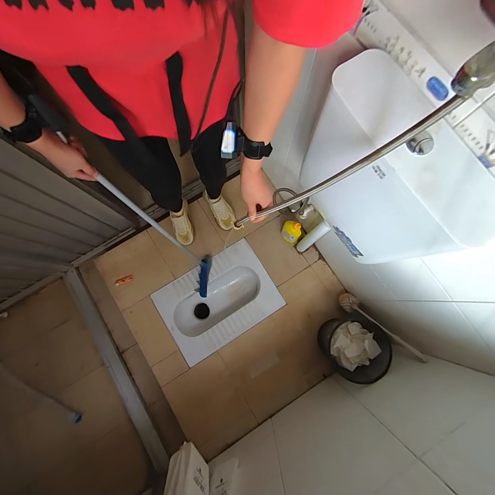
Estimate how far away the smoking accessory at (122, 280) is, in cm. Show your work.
Endpoints: (114, 283), (132, 277)
Real span ~ 9.1 cm
Apparent span = sqrt((132 - 114)**2 + (283 - 277)**2) = 19 px
Focal length ~ 250 px
Depth = focal length * real span / apparent span = 250 * 9.1 / 19 = 119.7 cm
